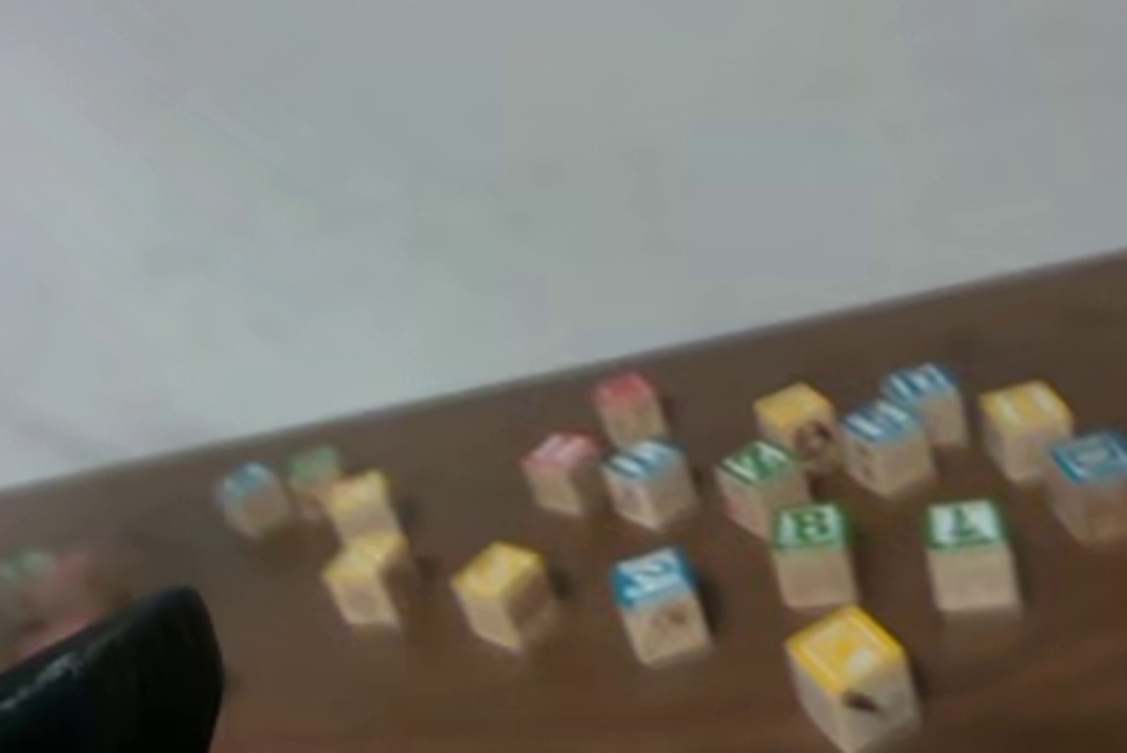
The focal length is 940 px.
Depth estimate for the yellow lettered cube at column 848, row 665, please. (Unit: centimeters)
~30.9 cm
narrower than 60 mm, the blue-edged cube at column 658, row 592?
Yes
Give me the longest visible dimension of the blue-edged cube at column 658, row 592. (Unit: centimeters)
~4.3 cm
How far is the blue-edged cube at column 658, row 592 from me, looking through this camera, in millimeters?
~369 mm
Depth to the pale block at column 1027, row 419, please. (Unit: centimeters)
~41.2 cm
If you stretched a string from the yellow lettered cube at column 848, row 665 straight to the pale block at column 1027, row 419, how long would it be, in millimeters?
~159 mm
